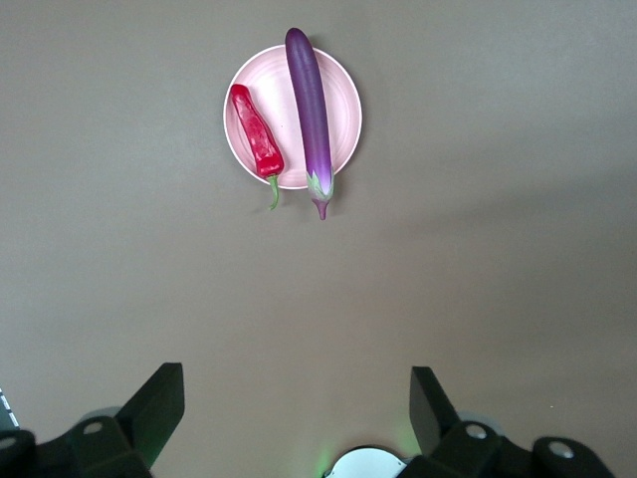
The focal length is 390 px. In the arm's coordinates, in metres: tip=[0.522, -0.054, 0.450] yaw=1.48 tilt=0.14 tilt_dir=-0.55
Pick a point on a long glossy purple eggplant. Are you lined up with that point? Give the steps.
Long glossy purple eggplant: pixel (300, 52)
Where the gripper would land: (333, 220)
Error right in the picture: about -0.037 m
Error up in the picture: about 0.229 m
Picture right, in the arm's axes = (cos(yaw), sin(yaw)) = (cos(1.48), sin(1.48)) = (0.091, 0.996)
Picture up, in the arm's axes = (-sin(yaw), cos(yaw)) = (-0.996, 0.091)
Move = error right * picture right + error up * picture up = -0.037 * (0.091, 0.996) + 0.229 * (-0.996, 0.091) = (-0.231, -0.016) m
New position = tip + move = (0.522, -0.054) + (-0.231, -0.016) = (0.291, -0.070) m
Length of the move = sqrt((-0.231)^2 + (-0.016)^2) = 0.232 m
Lined up (within 0.02 m)? 0.232 >= 0.02, so no
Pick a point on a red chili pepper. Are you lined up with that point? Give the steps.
Red chili pepper: pixel (269, 158)
Where the gripper would land: (333, 220)
Error right in the picture: about -0.088 m
Error up in the picture: about 0.096 m
Picture right, in the arm's axes = (cos(yaw), sin(yaw)) = (cos(1.48), sin(1.48)) = (0.091, 0.996)
Picture up, in the arm's axes = (-sin(yaw), cos(yaw)) = (-0.996, 0.091)
Move = error right * picture right + error up * picture up = -0.088 * (0.091, 0.996) + 0.096 * (-0.996, 0.091) = (-0.104, -0.079) m
New position = tip + move = (0.522, -0.054) + (-0.104, -0.079) = (0.418, -0.133) m
Length of the move = sqrt((-0.104)^2 + (-0.079)^2) = 0.131 m
Lined up (within 0.02 m)? 0.131 >= 0.02, so no
